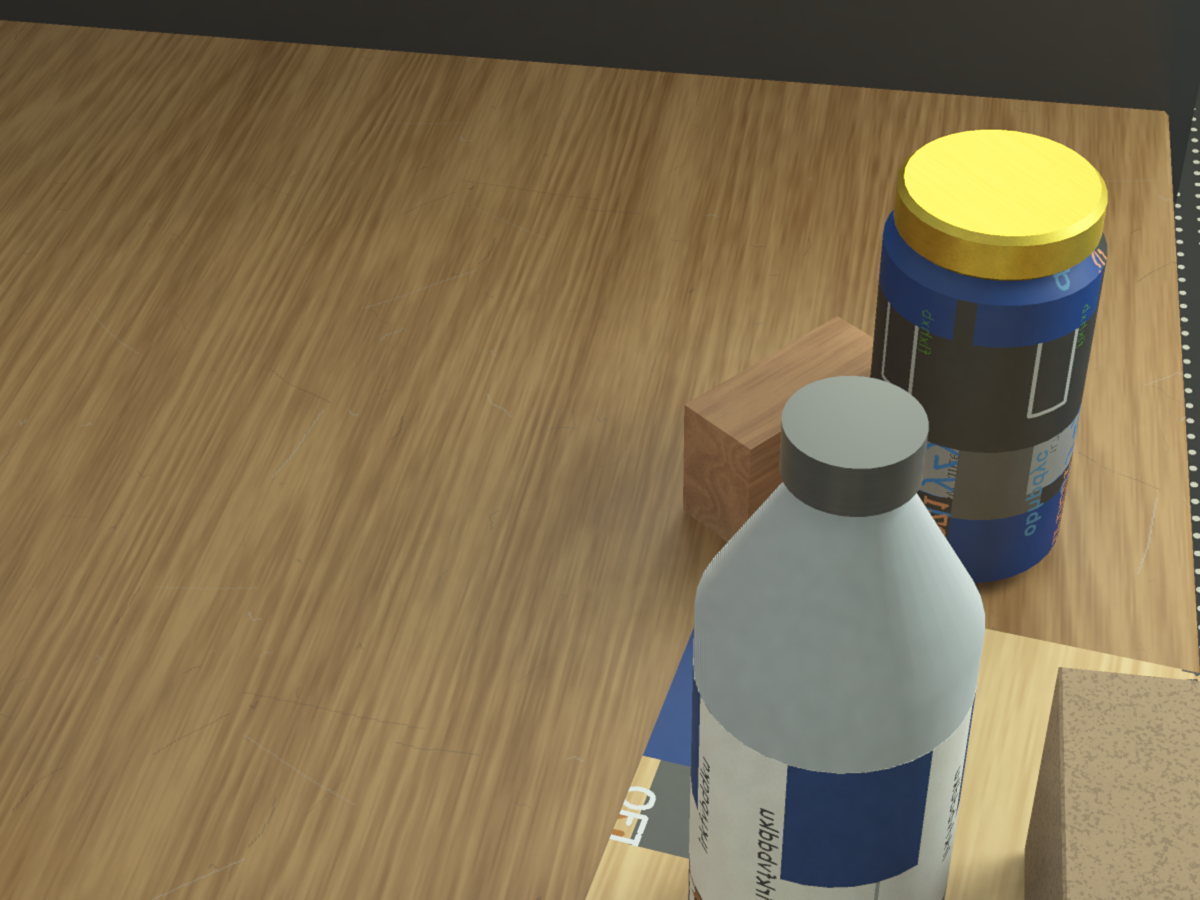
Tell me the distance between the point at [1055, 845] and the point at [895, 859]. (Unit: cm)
approx. 4.3 centimetres
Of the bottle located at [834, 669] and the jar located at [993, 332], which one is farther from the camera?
the jar
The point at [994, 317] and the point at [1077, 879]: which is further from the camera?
the point at [994, 317]
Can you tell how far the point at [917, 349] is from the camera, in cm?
approx. 58.2 centimetres
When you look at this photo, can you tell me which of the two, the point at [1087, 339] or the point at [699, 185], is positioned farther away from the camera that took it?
the point at [699, 185]
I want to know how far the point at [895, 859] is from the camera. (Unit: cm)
approx. 46.3 centimetres
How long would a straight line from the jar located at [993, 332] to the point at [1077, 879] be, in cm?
approx. 16.9 centimetres
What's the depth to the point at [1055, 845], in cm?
approx. 47.9 centimetres
